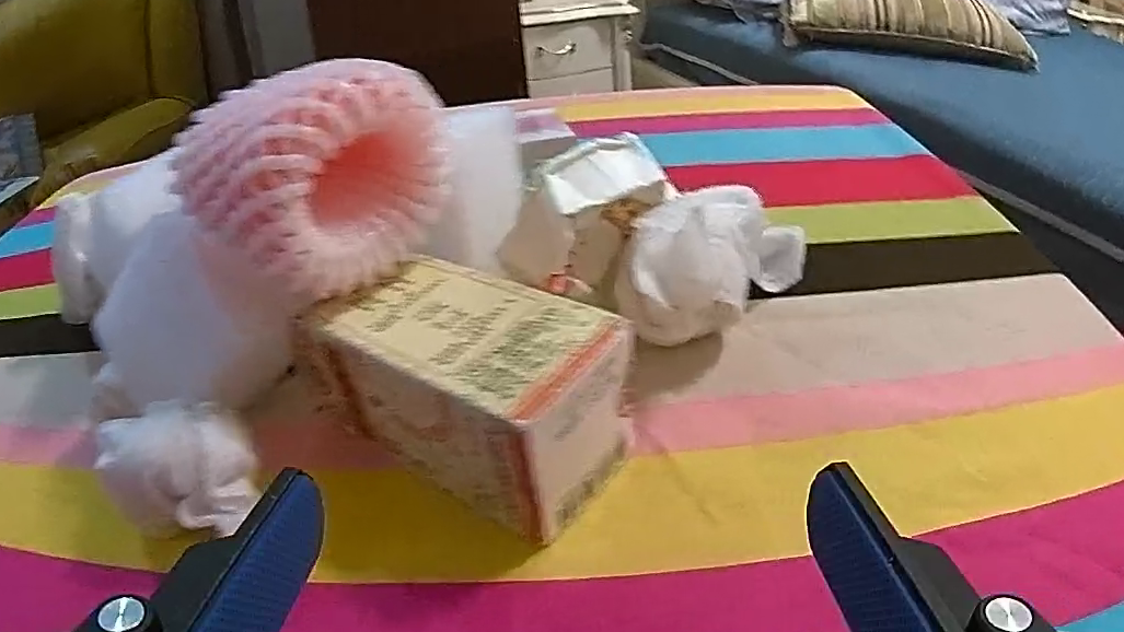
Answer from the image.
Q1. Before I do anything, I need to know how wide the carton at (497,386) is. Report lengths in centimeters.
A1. 6.3 cm

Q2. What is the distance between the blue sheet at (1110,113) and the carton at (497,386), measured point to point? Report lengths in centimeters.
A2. 125.7 cm

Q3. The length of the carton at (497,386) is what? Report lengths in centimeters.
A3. 9.5 cm

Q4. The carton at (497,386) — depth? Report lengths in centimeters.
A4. 16.1 cm

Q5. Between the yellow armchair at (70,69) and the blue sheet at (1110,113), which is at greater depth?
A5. the yellow armchair

